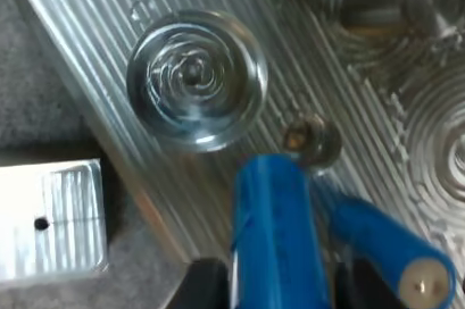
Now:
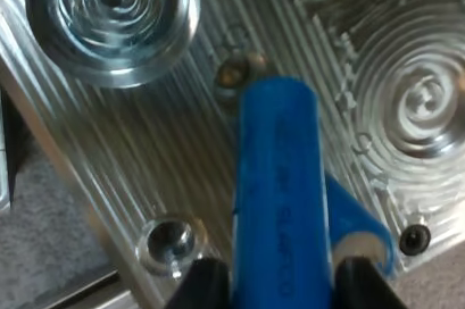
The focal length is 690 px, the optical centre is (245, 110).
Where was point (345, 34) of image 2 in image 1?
[394, 94]
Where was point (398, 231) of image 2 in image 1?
[461, 274]
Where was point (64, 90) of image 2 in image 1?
[157, 157]
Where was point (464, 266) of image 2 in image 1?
out of view
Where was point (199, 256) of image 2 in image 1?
hidden
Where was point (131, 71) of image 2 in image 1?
[211, 138]
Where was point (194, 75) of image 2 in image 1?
[266, 137]
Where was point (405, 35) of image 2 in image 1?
[448, 92]
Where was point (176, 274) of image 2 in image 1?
out of view
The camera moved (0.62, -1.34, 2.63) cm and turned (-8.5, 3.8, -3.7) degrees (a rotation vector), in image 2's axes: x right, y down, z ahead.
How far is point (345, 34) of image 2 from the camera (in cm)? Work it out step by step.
Match in image 1: (394, 94)
Lens distortion: small
Corrected for the turn = (394, 94) rotated by (8.5, -3.8, 3.7) degrees = (352, 0)
Parallax in y = 0 − 34 = -34 px
Pixels from centre = 0 − 110 = -110 px
Depth = (focal length × move down − pixels from centre × move ahead) ÷ parallax = (690 × (-1.34) − (-110) × 2.63) ÷ (-34) = (-924.6 − (-289.3)) ÷ (-34) = -635.3 ÷ (-34) = 18.7 cm
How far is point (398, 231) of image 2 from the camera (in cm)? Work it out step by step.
Match in image 1: (461, 274)
Lens distortion: small
Corrected for the turn = (461, 274) rotated by (8.5, -3.8, 3.7) degrees = (400, 178)
Parallax in y = 178 − 231 = -53 px
Pixels from centre = 178 − 110 = 68 px
Depth = (focal length × move down − pixels from centre × move ahead) ÷ parallax = (690 × (-1.34) − 68 × 2.63) ÷ (-53) = (-924.6 − 178.84) ÷ (-53) = -1103.44 ÷ (-53) = 20.8 cm
